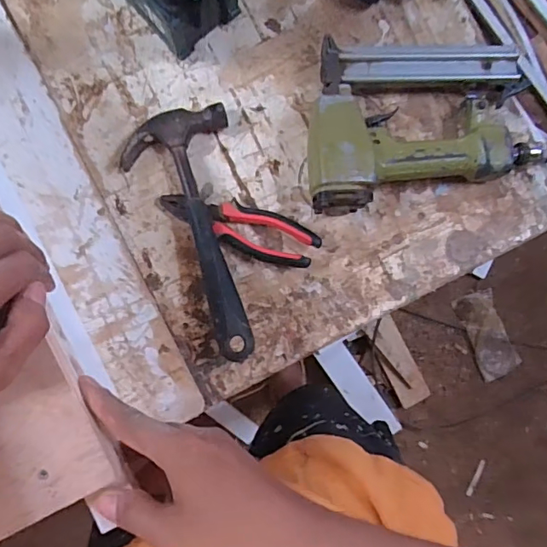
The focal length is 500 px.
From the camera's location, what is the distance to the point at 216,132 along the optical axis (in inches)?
20.25

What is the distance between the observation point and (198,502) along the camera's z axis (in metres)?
0.276

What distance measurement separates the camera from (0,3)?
504 millimetres

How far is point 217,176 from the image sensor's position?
51.6 cm

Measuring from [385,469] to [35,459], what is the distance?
1.104 ft

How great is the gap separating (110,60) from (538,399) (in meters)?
1.319

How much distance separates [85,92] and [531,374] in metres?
1.271

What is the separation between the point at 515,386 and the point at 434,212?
997 mm

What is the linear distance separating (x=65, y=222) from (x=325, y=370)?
0.828 meters

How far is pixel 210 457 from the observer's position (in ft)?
0.947

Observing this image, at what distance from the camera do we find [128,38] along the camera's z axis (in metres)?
0.512

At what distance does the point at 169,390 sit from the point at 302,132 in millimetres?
296

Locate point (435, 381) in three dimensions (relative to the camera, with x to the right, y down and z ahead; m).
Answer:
(0.428, 0.284, 1.313)

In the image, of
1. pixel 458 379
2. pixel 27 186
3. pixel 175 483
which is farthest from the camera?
pixel 458 379

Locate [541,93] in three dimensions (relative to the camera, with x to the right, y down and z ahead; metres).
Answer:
(0.723, -0.486, 1.342)

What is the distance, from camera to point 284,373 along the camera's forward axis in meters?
1.208

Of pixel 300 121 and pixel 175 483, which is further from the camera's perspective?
pixel 300 121

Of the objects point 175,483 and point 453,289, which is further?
point 453,289

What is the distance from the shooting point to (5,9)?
0.504 metres

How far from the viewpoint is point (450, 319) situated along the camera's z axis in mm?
1325

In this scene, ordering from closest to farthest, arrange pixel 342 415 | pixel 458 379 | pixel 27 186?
pixel 27 186
pixel 342 415
pixel 458 379

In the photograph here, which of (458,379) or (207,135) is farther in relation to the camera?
(458,379)

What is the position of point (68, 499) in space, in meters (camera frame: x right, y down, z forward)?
(-0.130, 0.144, 0.319)
